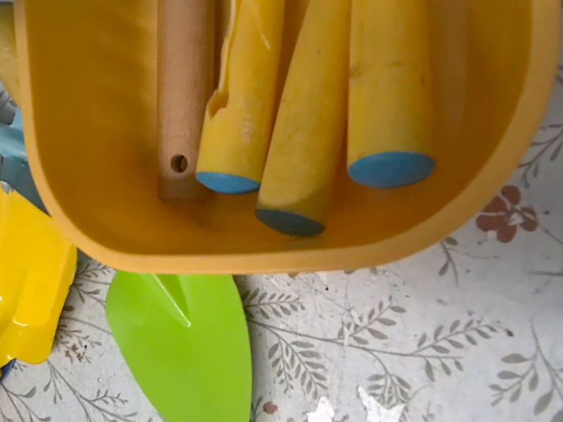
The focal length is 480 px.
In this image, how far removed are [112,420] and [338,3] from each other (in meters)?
0.210

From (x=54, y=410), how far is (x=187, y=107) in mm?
178

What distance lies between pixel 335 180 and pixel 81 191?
0.307 feet

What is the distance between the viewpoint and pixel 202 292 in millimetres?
218

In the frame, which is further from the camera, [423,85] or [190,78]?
[190,78]

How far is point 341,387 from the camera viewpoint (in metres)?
0.197

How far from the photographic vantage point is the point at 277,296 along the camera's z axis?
20.9 centimetres

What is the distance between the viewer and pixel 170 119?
0.659ft

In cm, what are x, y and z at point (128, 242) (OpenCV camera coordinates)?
(-5.4, 1.1, 16.8)

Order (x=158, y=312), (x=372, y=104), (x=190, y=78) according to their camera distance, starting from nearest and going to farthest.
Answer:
(x=372, y=104)
(x=190, y=78)
(x=158, y=312)

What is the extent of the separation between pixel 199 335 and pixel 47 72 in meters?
0.118

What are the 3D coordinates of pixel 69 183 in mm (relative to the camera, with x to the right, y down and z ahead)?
(-78, -9, 177)

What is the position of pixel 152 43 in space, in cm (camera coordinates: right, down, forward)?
(-5.9, -6.9, 22.7)

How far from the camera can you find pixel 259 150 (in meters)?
0.174

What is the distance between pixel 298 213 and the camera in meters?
0.160

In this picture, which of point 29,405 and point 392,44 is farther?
point 29,405

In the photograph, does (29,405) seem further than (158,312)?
Yes

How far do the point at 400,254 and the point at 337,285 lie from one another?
7.6 cm

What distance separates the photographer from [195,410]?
8.31 inches

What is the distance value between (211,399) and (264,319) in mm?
41

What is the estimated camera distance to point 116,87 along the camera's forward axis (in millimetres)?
210

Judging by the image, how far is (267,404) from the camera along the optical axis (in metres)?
0.209

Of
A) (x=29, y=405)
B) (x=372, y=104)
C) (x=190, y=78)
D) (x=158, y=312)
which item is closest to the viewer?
(x=372, y=104)
